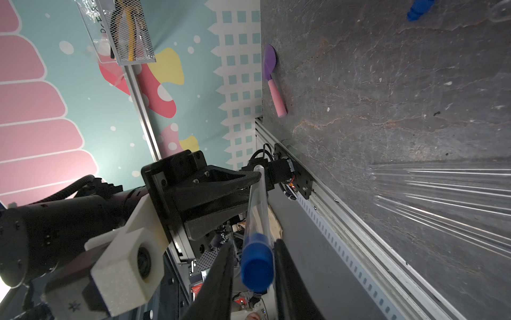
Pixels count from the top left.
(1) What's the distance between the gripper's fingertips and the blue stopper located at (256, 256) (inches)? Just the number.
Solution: 0.9
